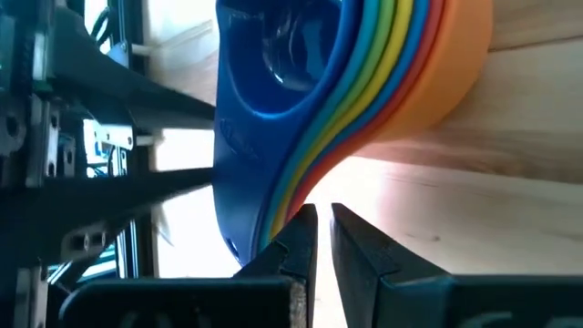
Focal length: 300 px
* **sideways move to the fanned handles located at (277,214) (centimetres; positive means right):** -1.7
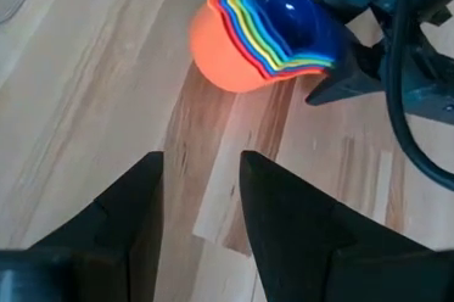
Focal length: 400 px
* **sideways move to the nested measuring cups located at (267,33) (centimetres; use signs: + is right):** 5.1
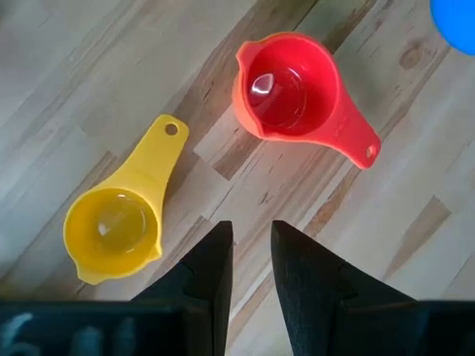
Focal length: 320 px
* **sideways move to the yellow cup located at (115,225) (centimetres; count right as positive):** -10.7
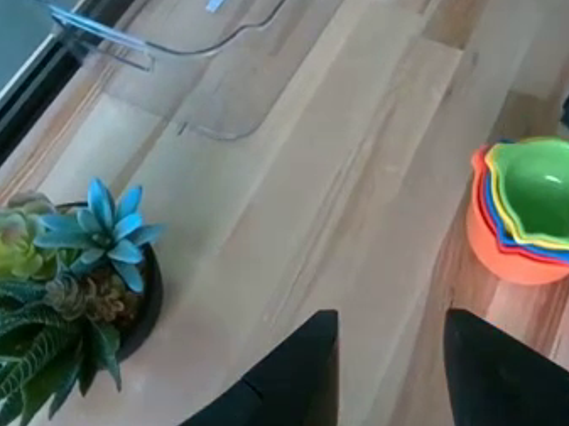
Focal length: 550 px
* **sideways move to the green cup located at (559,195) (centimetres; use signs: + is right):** 11.7
